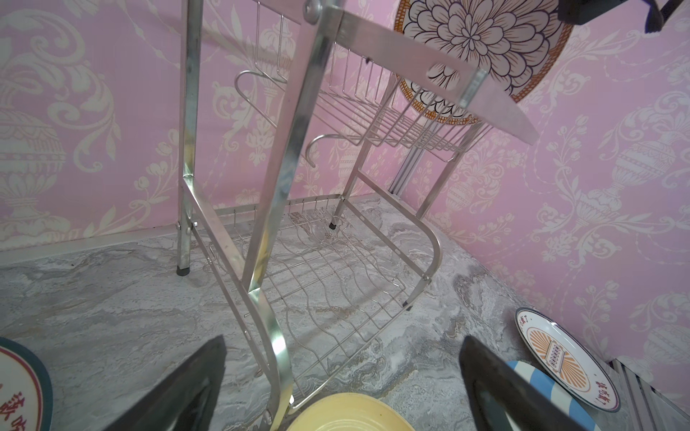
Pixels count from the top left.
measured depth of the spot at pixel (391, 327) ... 16.3 inches
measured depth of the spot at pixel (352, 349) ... 14.0 inches
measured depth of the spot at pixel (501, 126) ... 4.8 inches
